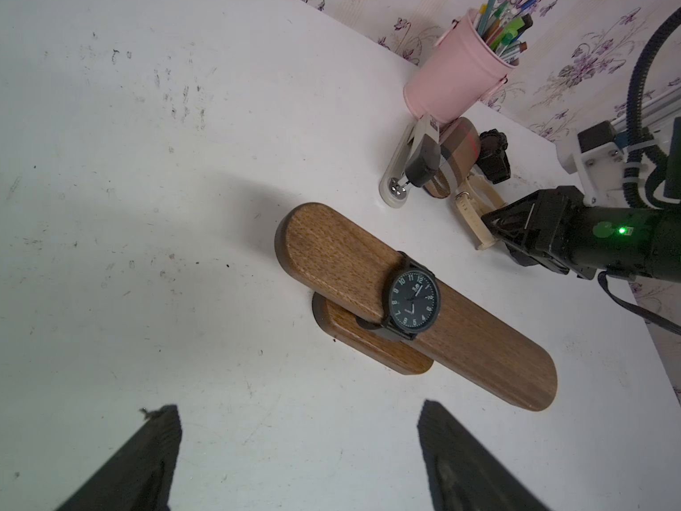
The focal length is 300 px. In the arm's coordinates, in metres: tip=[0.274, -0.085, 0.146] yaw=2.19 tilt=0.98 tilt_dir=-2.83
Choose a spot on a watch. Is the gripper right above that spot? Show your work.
Watch: at (411, 295)
Where the gripper would land: (221, 410)
Gap right in the picture ≈ 0.102 m
Gap up in the picture ≈ 0.065 m
Picture right, in the arm's axes = (cos(yaw), sin(yaw)) = (cos(2.19), sin(2.19)) = (-0.580, 0.814)
Picture up, in the arm's axes = (-sin(yaw), cos(yaw)) = (-0.814, -0.580)
Move = gap right × picture right + gap up × picture up = 0.102 × (-0.580, 0.814) + 0.065 × (-0.814, -0.580) = (-0.112, 0.045) m
Goal = tip + move = (0.274, -0.085) + (-0.112, 0.045) = (0.162, -0.040) m
Distance to move = √((-0.112)² + 0.045²) = 0.121 m
Lined up (within 0.02 m)? 0.121 ≥ 0.02, so no
